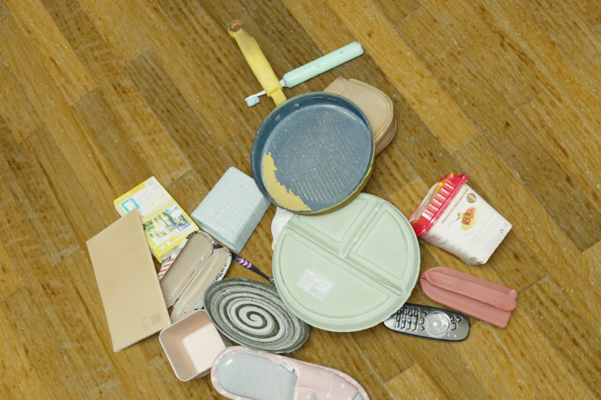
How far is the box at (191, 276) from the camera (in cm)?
110.2
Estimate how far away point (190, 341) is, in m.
1.02
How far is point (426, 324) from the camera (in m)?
1.03
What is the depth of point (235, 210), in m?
1.06
